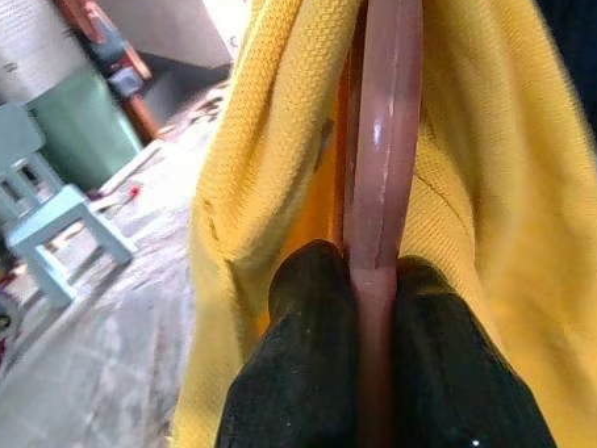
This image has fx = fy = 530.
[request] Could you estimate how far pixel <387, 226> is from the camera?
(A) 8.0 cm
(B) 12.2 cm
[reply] (A)
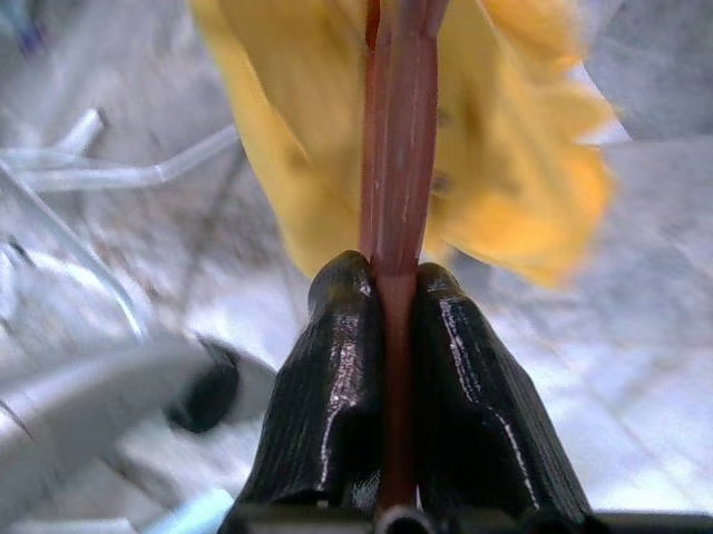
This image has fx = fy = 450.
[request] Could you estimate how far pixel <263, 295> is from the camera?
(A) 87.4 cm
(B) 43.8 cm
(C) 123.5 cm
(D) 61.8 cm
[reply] (A)
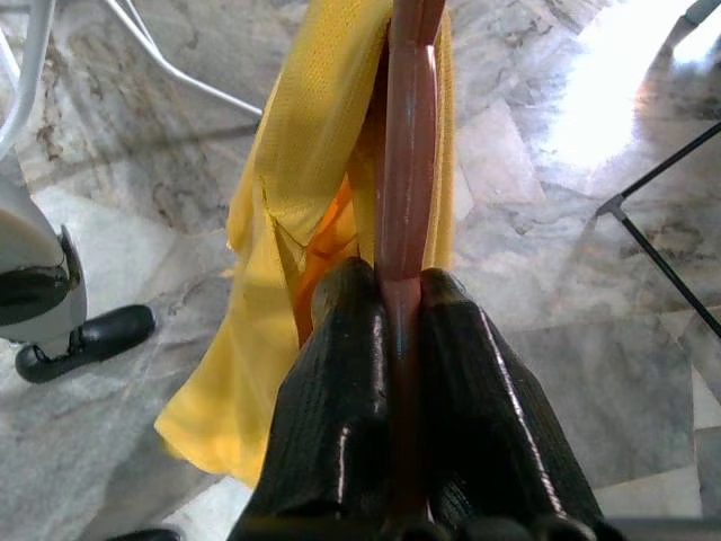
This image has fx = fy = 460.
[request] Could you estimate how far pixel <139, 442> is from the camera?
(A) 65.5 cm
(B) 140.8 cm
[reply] (A)
